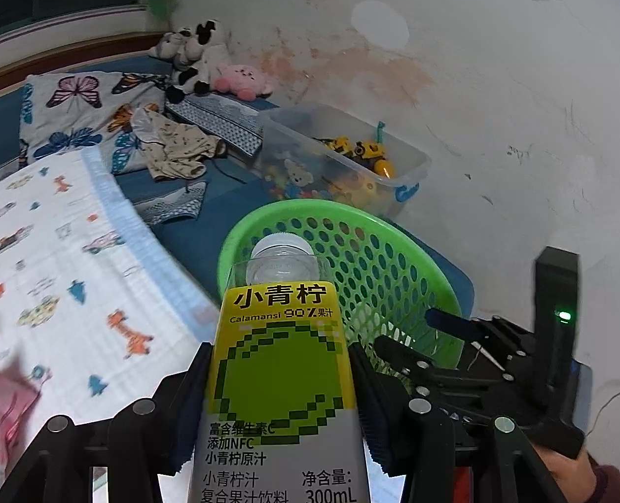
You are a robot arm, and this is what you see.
lens-to-surface at (129,441) distance (cm):
5.4
the surface at (404,352) distance from lens (cm):
19.5
viewer distance to the surface at (157,455) (cm):
5.6
the surface at (157,455) to the surface at (327,149) straight line (cm):
69.2
distance camera to the surface at (327,149) (cm):
67.9
camera depth of the surface at (506,237) (cm):
76.9
